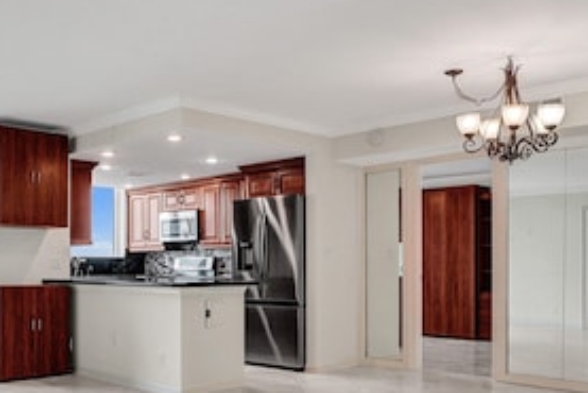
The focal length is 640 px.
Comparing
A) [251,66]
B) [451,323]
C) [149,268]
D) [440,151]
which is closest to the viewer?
[251,66]

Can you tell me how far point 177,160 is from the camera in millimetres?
6886

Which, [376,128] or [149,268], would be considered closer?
[376,128]

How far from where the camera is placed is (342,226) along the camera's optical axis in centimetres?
707

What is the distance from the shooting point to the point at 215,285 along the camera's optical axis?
539 cm

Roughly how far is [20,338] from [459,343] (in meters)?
6.06

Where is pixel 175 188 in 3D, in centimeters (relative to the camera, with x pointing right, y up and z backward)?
(-159, 11, -840)

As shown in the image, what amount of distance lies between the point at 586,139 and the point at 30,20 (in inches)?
179

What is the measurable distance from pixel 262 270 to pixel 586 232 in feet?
9.66

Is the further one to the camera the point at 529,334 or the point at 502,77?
the point at 529,334

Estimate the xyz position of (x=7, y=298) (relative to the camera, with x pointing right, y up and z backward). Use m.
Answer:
(-2.65, -0.94, -5.56)

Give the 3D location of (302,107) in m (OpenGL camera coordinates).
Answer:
(0.04, 0.76, -5.82)

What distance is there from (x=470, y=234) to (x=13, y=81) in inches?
271

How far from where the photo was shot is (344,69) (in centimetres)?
473

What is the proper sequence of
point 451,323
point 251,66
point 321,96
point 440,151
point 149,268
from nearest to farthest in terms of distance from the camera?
point 251,66
point 321,96
point 440,151
point 149,268
point 451,323

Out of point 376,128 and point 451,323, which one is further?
point 451,323

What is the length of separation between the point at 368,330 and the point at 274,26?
4.29 meters

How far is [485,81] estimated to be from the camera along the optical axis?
5.21m

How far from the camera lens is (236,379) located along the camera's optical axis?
550 cm

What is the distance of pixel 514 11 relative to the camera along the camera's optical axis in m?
3.83

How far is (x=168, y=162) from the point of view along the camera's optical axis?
702 centimetres

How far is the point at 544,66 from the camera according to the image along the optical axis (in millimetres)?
4950

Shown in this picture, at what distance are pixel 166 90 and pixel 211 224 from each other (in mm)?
3059
